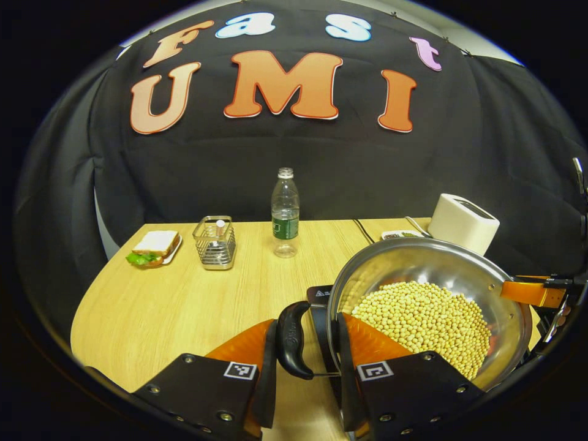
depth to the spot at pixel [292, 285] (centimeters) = 37.5
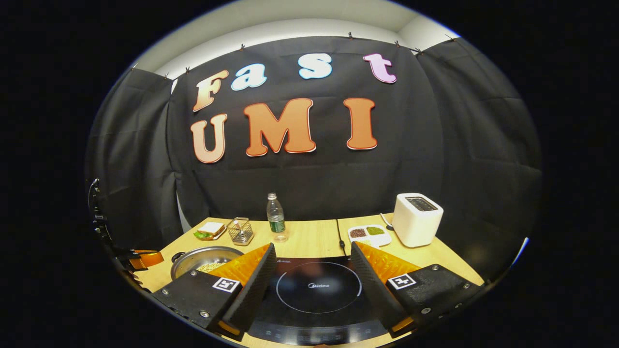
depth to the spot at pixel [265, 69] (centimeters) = 65.1
